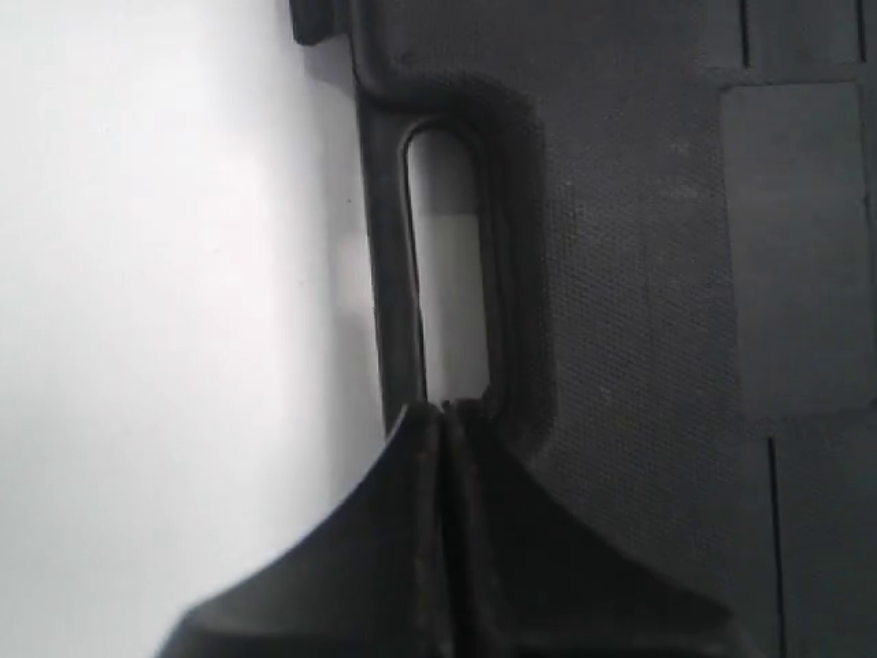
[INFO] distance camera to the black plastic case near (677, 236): 19.4 centimeters.
